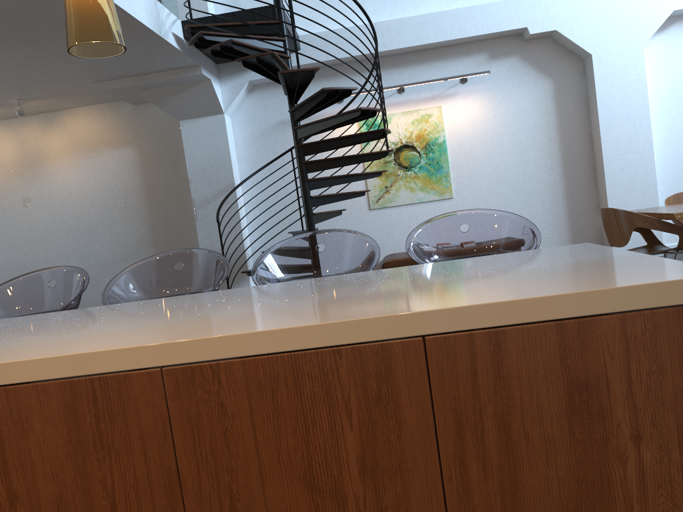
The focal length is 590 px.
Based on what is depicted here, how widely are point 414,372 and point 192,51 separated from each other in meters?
6.24

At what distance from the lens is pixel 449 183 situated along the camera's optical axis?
7.72 m

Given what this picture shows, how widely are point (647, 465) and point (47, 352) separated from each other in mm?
1311

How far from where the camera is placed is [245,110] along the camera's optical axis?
25.8 feet

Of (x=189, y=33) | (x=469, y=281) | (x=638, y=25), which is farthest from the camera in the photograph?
(x=638, y=25)

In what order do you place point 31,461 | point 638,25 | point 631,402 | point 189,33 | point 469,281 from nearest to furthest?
point 631,402, point 31,461, point 469,281, point 189,33, point 638,25

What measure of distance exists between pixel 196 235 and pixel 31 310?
5428 millimetres

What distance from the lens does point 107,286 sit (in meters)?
2.49

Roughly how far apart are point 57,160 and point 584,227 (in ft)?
23.4

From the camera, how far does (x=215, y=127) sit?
763 centimetres

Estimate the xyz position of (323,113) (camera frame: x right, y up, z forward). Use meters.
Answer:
(-0.24, 1.88, 7.79)

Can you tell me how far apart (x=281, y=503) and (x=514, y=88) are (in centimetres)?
722

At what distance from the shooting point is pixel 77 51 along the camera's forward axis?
1.61 m

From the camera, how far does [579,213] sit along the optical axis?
25.0 feet

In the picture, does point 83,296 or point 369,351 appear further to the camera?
point 83,296

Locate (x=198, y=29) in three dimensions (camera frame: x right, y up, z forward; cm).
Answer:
(-146, 232, 604)

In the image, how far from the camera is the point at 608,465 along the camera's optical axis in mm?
1198

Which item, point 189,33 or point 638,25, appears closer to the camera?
point 189,33

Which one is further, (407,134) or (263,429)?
(407,134)

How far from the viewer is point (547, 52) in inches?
294

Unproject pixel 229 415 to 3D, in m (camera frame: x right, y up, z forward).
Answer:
(-0.24, -0.34, 1.26)

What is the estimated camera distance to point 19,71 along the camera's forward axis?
242 inches

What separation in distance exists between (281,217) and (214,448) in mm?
6776
